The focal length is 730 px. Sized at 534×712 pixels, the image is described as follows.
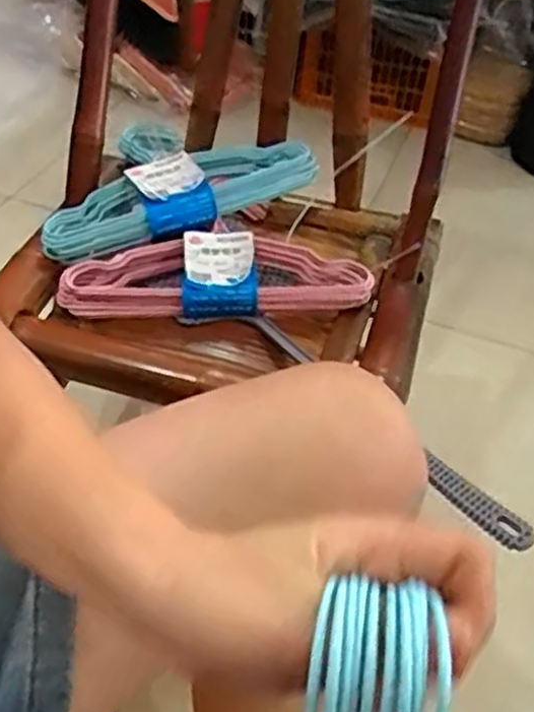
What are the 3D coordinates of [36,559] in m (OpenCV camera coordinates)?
(-0.097, 0.085, 0.305)

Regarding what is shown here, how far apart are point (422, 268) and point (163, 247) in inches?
10.28

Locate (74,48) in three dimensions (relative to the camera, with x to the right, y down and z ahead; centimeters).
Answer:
(-42.5, -67.7, 161.5)

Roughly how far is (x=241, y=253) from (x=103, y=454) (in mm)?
417

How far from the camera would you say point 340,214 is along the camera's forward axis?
2.660ft

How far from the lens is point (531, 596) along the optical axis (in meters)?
0.881

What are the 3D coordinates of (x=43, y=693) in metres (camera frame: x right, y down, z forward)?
(-0.129, 0.193, 0.418)

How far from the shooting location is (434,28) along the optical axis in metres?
1.316

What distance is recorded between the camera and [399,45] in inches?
54.90

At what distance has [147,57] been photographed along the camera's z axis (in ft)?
4.868

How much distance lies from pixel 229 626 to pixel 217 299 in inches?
18.48

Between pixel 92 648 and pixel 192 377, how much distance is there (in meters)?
0.238

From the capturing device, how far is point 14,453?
0.318 meters

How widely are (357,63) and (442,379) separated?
0.509 meters

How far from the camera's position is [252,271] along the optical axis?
683 millimetres

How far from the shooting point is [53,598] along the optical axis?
0.418 metres

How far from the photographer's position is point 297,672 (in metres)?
0.240

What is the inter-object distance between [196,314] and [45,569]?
0.405m
